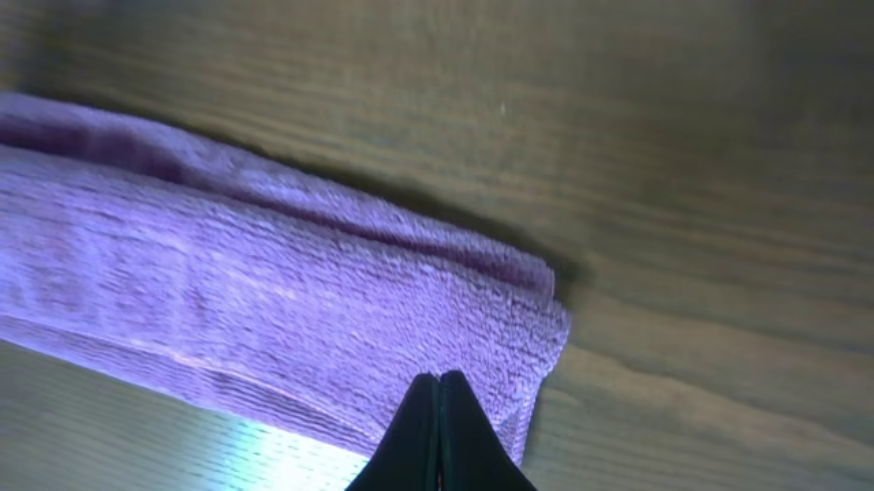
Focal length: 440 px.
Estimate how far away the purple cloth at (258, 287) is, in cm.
19.1
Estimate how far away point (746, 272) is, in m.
0.175
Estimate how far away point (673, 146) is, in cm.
17.9
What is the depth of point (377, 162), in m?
0.197
